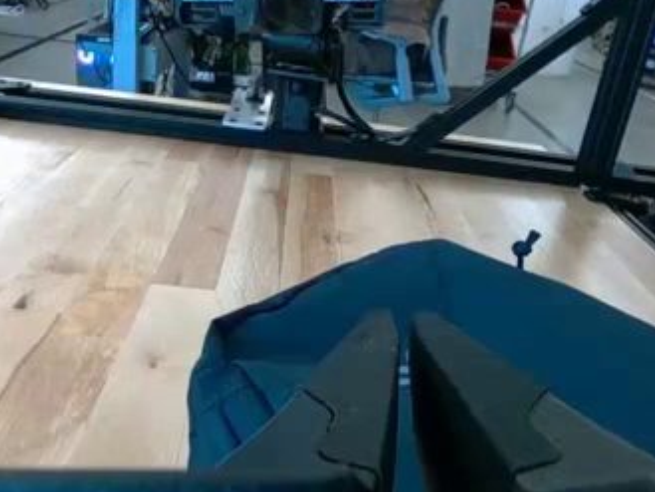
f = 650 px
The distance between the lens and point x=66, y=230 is 0.50m.
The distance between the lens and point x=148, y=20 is 2.37m.
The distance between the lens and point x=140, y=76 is 2.45m.
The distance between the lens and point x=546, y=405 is 0.07m.
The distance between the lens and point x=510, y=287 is 0.29m.
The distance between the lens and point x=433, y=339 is 0.09m.
